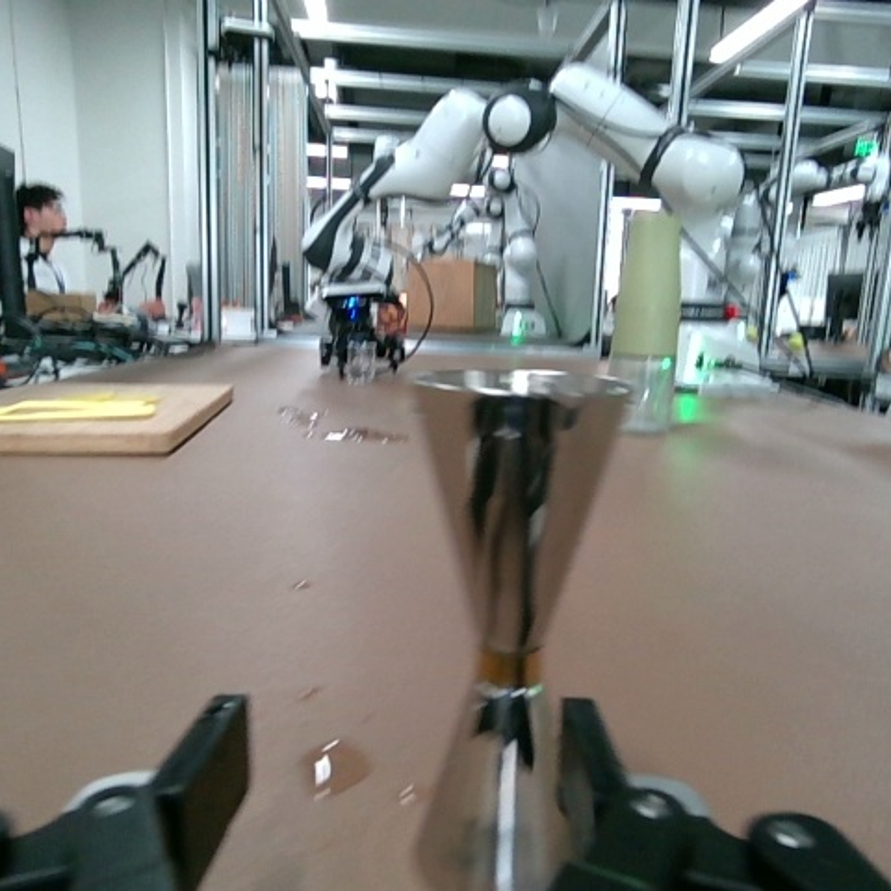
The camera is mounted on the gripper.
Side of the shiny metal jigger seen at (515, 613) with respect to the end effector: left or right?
right

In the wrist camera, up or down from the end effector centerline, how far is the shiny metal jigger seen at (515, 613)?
2.6 cm up

